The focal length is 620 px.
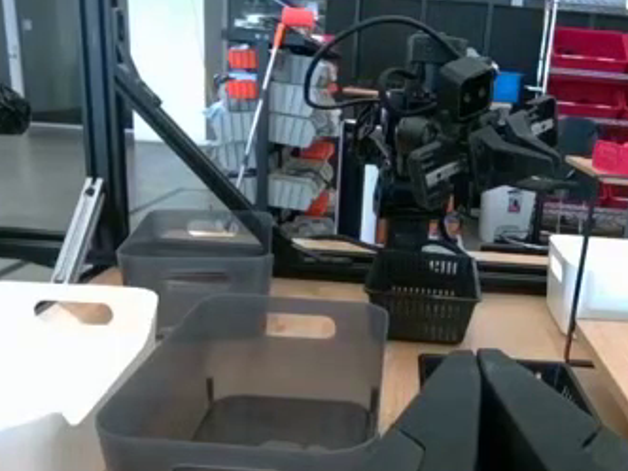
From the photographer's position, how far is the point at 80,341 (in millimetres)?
448

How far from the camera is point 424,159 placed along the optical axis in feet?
1.804

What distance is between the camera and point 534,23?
154.57 inches

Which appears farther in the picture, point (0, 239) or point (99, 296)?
point (0, 239)

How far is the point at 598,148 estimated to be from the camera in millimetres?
2405

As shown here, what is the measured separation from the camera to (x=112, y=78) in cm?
72.7

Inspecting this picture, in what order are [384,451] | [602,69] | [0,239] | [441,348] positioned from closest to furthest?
1. [384,451]
2. [441,348]
3. [0,239]
4. [602,69]

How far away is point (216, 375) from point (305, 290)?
0.257 metres

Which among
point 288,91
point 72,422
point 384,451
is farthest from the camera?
point 288,91

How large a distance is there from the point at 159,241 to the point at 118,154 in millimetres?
120

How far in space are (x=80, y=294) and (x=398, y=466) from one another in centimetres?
45.4

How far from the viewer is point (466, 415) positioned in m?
0.074

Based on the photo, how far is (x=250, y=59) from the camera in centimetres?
271.2

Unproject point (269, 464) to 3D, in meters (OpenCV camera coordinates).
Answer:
(-0.021, 0.111, 0.297)

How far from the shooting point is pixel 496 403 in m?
0.080

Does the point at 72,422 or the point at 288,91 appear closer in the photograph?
the point at 72,422

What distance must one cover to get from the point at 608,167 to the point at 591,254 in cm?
190.9

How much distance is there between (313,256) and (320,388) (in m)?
0.291

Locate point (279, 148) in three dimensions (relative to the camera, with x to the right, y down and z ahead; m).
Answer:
(-0.145, -0.393, 2.867)

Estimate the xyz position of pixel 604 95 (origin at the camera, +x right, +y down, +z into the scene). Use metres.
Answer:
(1.853, -0.902, 3.708)

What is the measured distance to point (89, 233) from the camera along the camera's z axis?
0.740 metres

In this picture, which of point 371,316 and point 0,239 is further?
point 0,239

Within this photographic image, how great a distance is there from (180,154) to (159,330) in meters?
0.240
